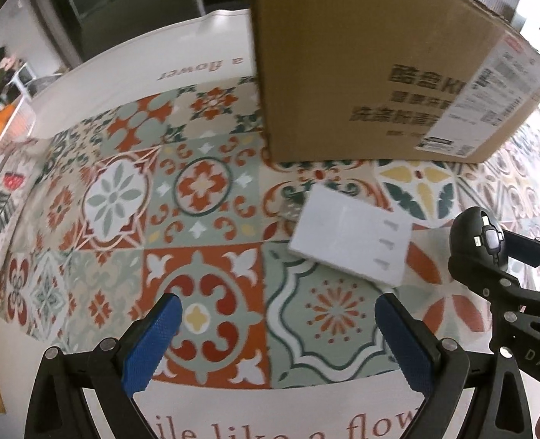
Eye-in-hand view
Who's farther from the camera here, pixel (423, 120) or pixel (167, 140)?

Pixel (167, 140).

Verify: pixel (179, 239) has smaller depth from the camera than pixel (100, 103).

Yes.

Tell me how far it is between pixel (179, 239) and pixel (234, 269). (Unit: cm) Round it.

Roughly 5cm.

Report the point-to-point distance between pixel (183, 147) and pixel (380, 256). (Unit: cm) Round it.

Roughly 18cm.

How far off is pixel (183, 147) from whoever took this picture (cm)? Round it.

Roughly 20cm.

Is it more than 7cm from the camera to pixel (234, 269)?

Yes.

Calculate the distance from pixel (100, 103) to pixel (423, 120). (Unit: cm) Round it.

Roughly 40cm.

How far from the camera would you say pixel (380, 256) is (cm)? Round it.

Roughly 14cm.

